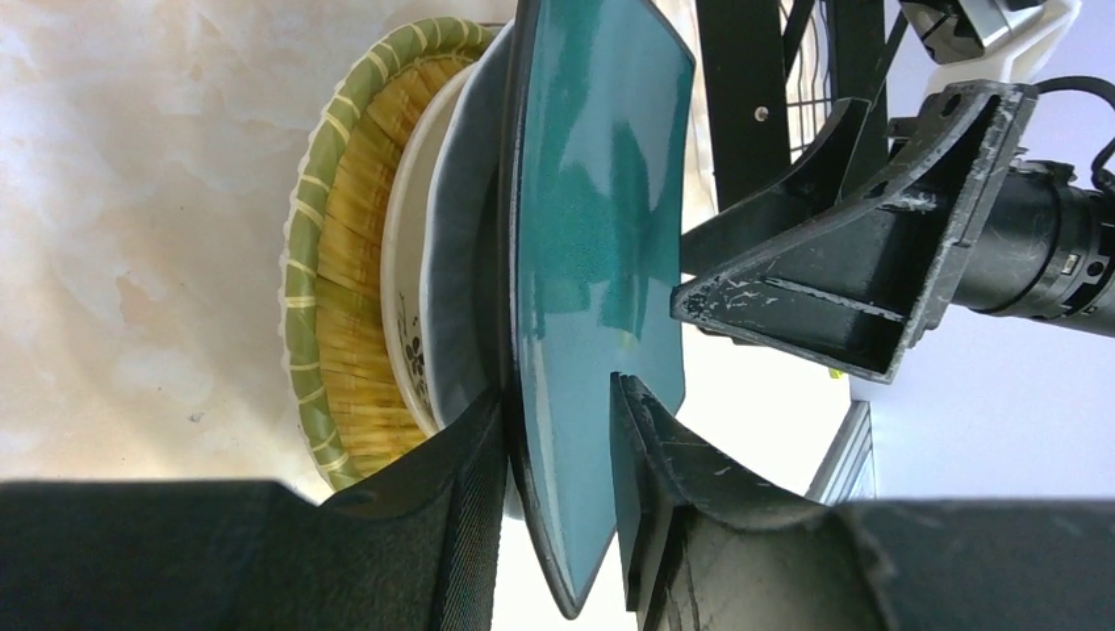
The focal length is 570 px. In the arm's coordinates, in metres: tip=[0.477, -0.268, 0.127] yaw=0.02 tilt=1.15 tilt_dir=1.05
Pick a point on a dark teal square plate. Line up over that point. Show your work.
Dark teal square plate: pixel (601, 59)
Going straight down, the gripper lands at: (557, 388)
Error right in the picture ~ 0.015 m
Error up in the picture ~ 0.093 m
Picture right, in the arm's axes = (cos(yaw), sin(yaw)) = (cos(0.02), sin(0.02)) = (1.000, 0.020)
Picture up, in the arm's axes = (-sin(yaw), cos(yaw)) = (-0.020, 1.000)
Move = error right * picture right + error up * picture up = 0.015 * (1.000, 0.020) + 0.093 * (-0.020, 1.000) = (0.013, 0.093) m
Goal = tip + move = (0.477, -0.268) + (0.013, 0.093) = (0.490, -0.175) m
Length of the move = sqrt(0.013**2 + 0.093**2) = 0.094 m
Lined up to begin with (within 0.02 m)? 0.094 >= 0.02, so no
